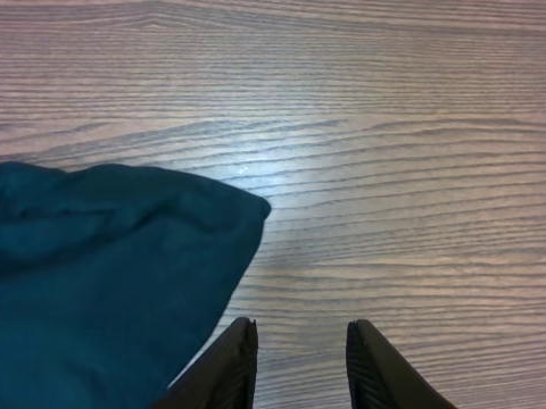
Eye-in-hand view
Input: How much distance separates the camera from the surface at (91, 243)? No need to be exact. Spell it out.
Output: two hundred ninety-five millimetres
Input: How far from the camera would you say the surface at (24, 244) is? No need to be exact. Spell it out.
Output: two hundred ninety millimetres
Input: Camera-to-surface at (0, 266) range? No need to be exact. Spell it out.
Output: two hundred ninety millimetres
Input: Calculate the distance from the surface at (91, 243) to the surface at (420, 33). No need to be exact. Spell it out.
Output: three hundred thirty millimetres
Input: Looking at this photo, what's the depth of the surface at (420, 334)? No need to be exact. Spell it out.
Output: three hundred four millimetres
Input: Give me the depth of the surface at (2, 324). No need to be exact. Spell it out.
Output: two hundred eighty-five millimetres
